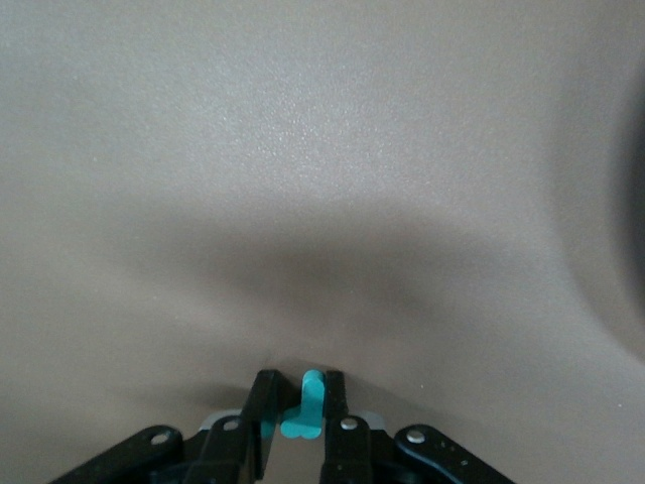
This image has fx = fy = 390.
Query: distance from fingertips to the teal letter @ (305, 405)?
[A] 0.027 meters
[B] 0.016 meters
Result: B
